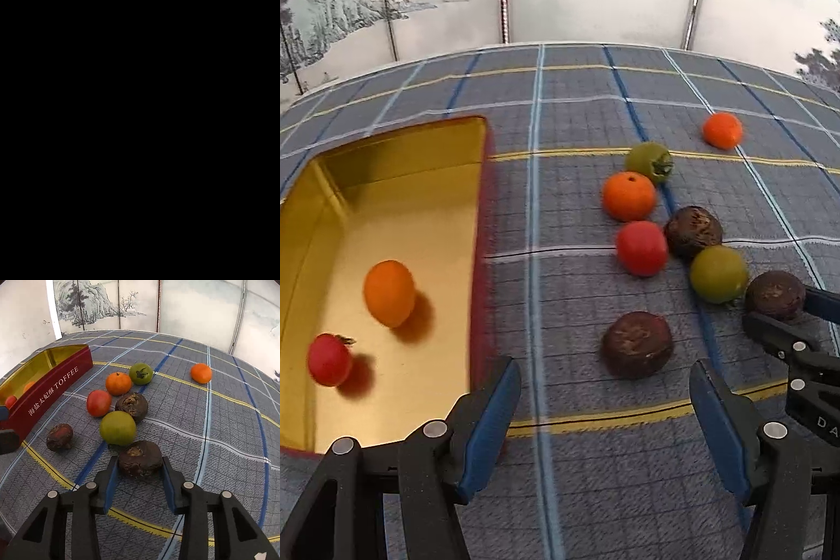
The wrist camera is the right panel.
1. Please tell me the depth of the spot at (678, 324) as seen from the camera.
7.3 inches
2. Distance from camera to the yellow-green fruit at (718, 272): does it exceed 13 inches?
no
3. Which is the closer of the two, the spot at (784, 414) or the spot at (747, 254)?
the spot at (784, 414)
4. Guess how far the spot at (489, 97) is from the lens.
13.7 inches
